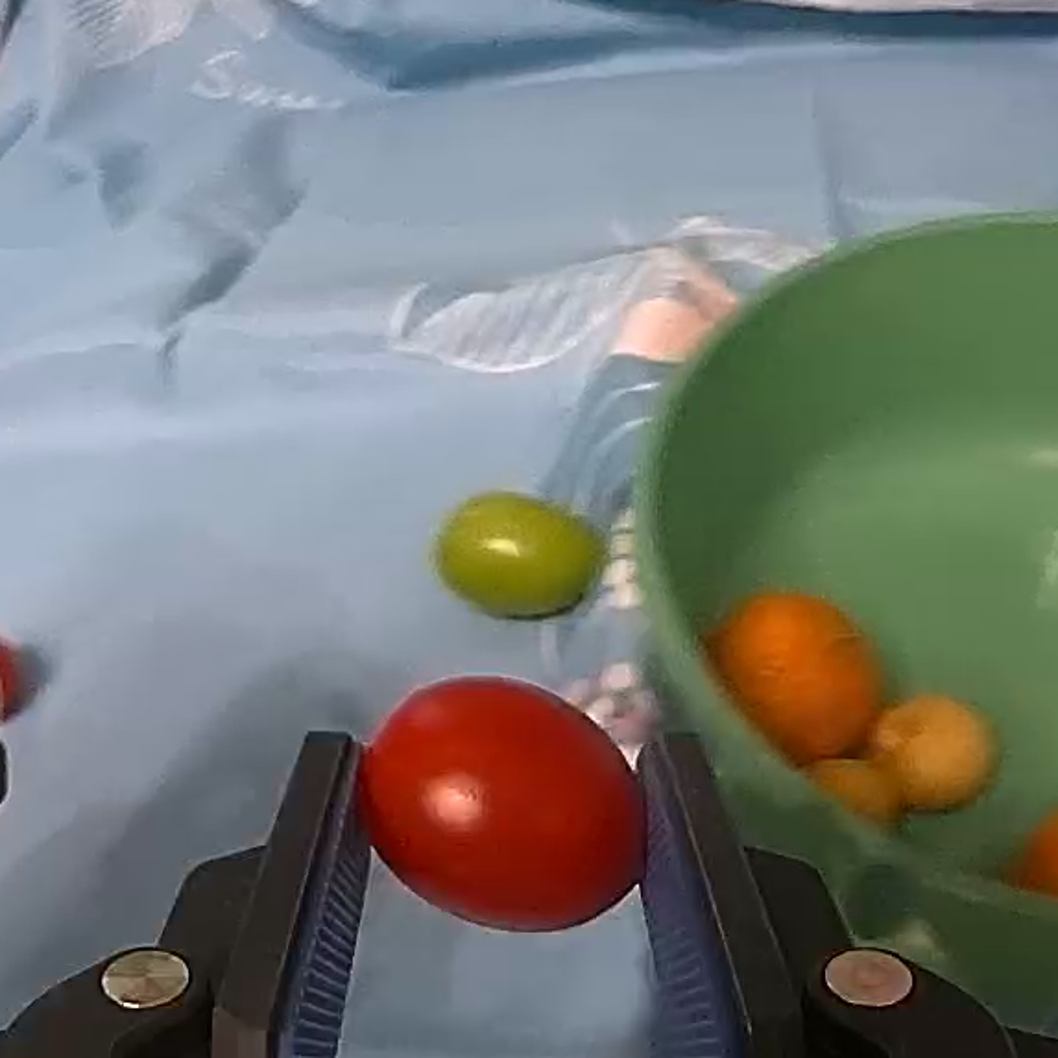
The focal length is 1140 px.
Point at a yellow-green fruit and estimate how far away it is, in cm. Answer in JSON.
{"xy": [924, 743], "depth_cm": 23.2}
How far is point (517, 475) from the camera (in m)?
0.35
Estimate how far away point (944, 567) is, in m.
0.28
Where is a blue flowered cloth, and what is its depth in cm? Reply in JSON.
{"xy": [255, 252], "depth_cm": 46.7}
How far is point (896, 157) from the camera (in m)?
0.45
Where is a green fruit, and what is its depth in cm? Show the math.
Pixel: (512, 551)
Endpoints: (497, 616), (536, 498)
Apparent size = √((536 − 497)² + (616 − 498)²) = 124 px
Physical size ≈ 3.3 cm
Depth = focal length × physical size / apparent size = 1140 × 3.3 / 124 = 30.3 cm
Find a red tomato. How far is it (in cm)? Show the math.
Pixel: (503, 802)
Endpoints: (360, 804), (639, 804)
Apparent size = 639 − 360 = 279 px
Physical size ≈ 2.8 cm
Depth = focal length × physical size / apparent size = 1140 × 2.8 / 279 = 11.4 cm
